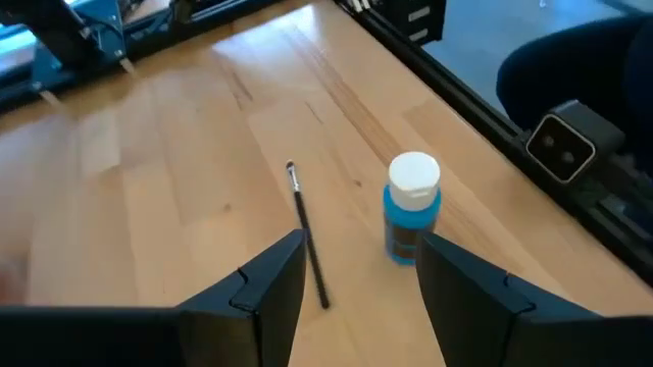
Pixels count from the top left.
**Is the white cap at [413, 171] to the gripper's left or to its right?**
right

**Estimate how much forward motion is left before the fingertips draw level with the blue paint bottle at [411, 192]. I need it in cm.**
6.3

**left or right to line up w/ the blue paint bottle at [411, 192]?**
right

**Need depth of the white cap at [413, 171] from the camera. I need it in cm.**
17.5

**How far do you have to raise or lower the gripper, in its own frame, to point straight at the white cap at [413, 171] in cm? Positive means up.**
0.3

